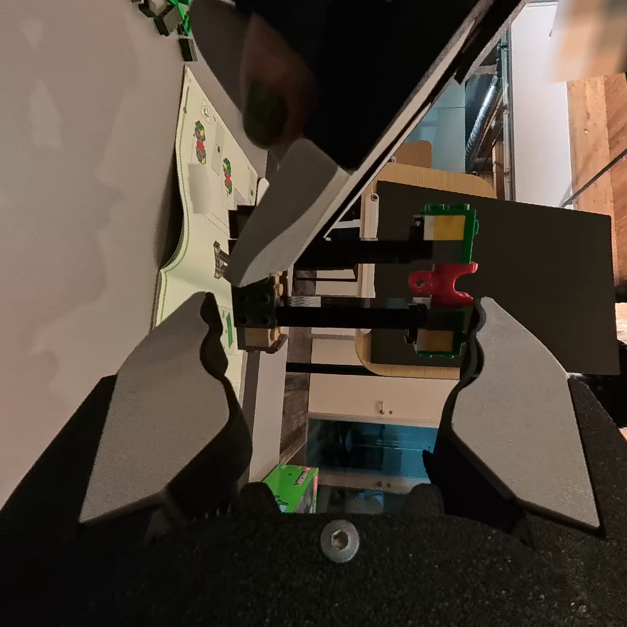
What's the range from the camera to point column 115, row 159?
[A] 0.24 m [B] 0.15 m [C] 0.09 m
A
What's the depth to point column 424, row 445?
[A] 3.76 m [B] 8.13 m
A
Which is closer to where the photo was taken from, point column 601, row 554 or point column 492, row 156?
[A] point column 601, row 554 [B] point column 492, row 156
A
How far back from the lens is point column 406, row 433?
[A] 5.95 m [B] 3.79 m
B
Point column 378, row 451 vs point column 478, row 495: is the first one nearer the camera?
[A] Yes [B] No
B
